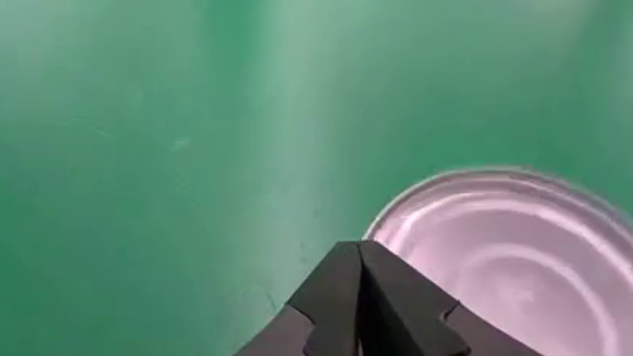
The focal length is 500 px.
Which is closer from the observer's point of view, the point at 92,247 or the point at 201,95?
the point at 92,247

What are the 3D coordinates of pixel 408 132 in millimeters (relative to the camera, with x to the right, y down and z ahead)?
(32, -16, 174)

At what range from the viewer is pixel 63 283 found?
13.8cm

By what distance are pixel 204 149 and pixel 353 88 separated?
2.33 inches

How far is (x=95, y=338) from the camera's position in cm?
13.1

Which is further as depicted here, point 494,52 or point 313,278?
point 494,52

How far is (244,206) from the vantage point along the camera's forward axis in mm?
155

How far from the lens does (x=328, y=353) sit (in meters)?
0.060

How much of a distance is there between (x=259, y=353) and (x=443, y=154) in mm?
124

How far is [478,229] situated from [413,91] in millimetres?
72

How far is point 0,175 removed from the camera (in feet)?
0.511

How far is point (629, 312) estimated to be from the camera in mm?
122

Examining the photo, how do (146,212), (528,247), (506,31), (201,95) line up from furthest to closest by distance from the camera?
(506,31), (201,95), (146,212), (528,247)

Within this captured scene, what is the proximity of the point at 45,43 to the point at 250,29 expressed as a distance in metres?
0.078

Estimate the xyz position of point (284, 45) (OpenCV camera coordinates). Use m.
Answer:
(-0.013, -0.052, 0.195)

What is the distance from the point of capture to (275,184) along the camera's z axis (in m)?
0.160

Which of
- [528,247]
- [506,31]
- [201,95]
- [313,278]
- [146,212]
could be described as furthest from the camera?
[506,31]

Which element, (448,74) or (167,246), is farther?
(448,74)

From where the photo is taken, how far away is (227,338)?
0.436ft

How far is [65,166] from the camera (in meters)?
0.159

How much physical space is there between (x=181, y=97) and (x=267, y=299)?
0.081 metres

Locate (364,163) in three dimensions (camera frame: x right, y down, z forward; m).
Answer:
(0.016, -0.005, 0.166)

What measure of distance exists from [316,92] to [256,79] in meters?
0.023
